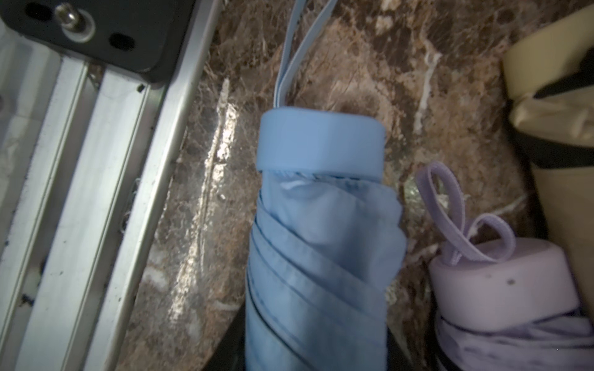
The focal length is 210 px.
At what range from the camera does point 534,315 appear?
0.08 metres

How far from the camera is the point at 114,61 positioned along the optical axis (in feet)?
0.29

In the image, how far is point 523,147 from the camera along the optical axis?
0.10m

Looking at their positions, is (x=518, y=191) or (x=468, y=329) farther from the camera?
(x=518, y=191)

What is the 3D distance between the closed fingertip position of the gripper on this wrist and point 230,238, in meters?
0.05

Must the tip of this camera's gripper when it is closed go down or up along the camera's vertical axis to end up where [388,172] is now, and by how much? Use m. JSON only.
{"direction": "up", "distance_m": 0.057}

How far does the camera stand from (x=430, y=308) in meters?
0.11

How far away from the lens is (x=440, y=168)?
10.3 centimetres

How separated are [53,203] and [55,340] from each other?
0.06 meters

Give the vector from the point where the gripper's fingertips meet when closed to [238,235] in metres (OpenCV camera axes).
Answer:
(-0.033, -0.028, 0.009)

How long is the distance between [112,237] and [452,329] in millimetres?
161

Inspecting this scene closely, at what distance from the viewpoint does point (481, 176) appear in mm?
111

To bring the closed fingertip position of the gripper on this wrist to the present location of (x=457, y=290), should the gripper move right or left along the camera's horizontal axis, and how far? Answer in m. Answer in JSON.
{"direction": "right", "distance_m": 0.064}

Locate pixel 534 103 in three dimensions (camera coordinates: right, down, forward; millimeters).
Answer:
(108, -35, 94)

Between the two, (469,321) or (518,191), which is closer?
(469,321)

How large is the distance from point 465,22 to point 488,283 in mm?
122

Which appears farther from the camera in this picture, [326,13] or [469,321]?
[326,13]

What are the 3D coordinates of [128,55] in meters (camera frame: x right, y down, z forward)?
(-0.072, -0.053, 0.090)

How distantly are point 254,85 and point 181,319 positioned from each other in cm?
11.3

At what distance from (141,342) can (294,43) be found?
15.6 cm

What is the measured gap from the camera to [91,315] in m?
0.10

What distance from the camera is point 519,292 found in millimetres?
83

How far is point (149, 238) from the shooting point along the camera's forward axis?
0.10 meters

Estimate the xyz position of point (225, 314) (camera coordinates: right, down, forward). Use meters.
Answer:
(-0.030, 0.052, 0.091)

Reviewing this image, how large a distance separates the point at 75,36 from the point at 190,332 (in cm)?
13.4
